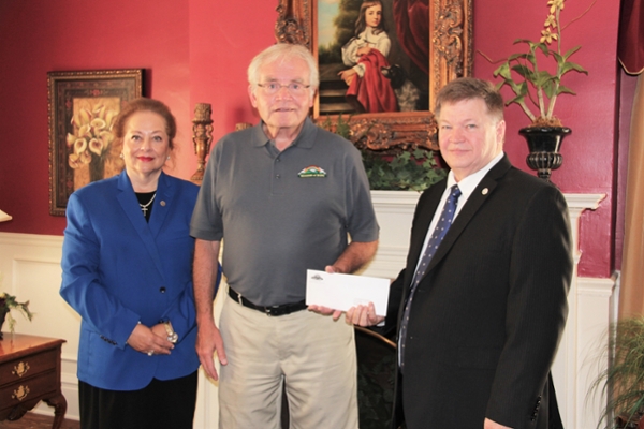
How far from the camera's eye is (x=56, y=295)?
4.50m

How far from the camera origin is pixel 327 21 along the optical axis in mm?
3320

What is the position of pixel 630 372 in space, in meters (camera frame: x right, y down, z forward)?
(1.09, 0.56, 2.22)

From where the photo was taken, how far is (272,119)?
7.00 feet

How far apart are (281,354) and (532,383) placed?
3.05 feet

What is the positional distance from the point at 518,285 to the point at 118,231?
137cm

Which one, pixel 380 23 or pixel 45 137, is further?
pixel 45 137

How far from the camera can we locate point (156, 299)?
2223 millimetres

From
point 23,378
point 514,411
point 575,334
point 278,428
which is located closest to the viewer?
point 514,411

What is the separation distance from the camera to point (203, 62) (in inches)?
146

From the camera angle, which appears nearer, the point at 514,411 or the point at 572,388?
the point at 514,411

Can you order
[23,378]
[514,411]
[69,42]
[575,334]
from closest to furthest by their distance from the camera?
1. [514,411]
2. [575,334]
3. [23,378]
4. [69,42]

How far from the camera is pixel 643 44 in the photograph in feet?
9.44

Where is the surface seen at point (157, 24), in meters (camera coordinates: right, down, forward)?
(-1.12, -1.29, 4.27)

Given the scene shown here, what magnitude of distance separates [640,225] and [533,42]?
0.99 metres

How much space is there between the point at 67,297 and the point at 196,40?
2.03 meters

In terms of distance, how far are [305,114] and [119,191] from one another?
2.39 ft

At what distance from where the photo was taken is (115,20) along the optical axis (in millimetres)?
4363

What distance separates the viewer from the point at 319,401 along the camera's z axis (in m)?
2.16

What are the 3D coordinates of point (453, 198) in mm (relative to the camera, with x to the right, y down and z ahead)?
(374, -44, 1787)

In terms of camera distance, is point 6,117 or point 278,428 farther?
point 6,117

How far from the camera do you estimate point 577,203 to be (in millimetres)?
2721

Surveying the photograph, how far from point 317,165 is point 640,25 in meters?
1.78
